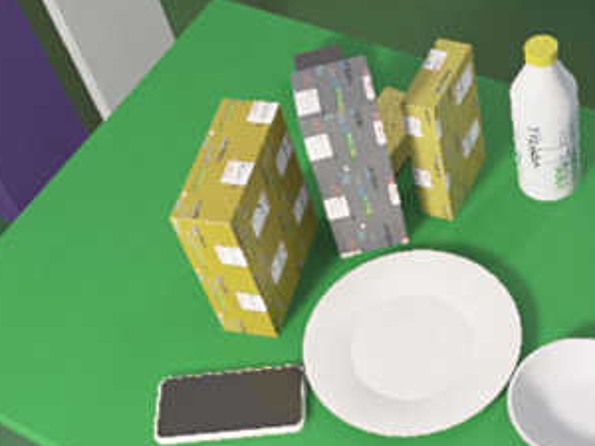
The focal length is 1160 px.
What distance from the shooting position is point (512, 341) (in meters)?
1.09

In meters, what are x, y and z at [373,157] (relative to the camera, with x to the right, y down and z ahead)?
(0.074, -0.062, 1.112)

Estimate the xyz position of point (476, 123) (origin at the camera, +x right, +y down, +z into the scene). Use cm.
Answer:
(18.8, -10.4, 121.2)

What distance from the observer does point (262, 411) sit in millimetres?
1115

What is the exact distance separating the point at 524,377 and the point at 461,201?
0.793ft

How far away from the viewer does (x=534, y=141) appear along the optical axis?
114.6 cm

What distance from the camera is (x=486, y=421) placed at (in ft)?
3.49

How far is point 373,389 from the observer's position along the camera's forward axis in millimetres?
1108

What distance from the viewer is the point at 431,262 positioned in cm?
117.5

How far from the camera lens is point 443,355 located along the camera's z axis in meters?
1.11

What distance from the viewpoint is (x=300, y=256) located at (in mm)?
1215

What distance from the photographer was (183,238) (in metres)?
1.08

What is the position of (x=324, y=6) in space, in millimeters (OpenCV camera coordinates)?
(69, -537, 2925)
